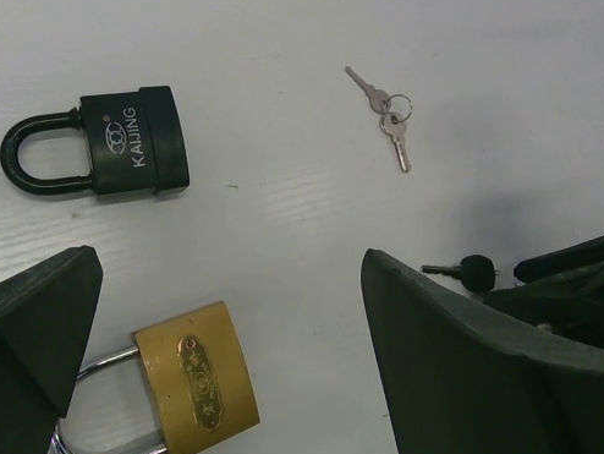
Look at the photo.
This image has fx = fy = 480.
Estimate the left/right move needed to align the gripper with the black padlock at (131, 127). Roughly is fine. Don't use digits. Answer: Left by two inches.
If I wanted my jaws lined up with the key at (394, 127), how far would I slide sideways? Roughly is fine. Don't use digits. Answer: Right by four inches.
